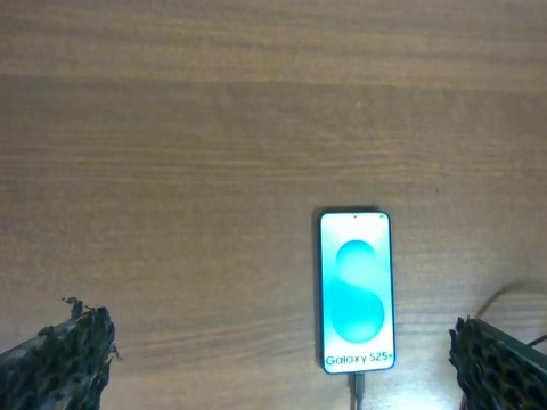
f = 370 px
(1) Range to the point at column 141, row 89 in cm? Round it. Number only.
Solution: 37
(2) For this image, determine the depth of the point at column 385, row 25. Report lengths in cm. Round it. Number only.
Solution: 41
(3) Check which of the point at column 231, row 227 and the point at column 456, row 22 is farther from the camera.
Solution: point at column 456, row 22
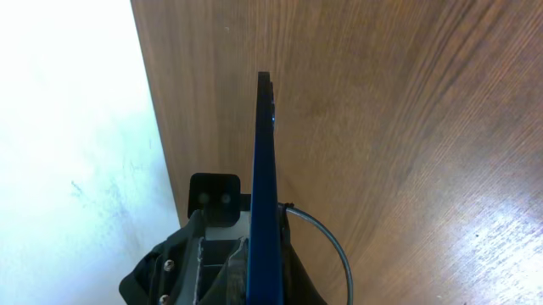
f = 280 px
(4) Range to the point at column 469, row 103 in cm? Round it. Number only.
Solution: 24
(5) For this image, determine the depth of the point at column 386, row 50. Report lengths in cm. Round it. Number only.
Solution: 25
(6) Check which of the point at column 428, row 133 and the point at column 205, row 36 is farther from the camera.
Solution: point at column 205, row 36
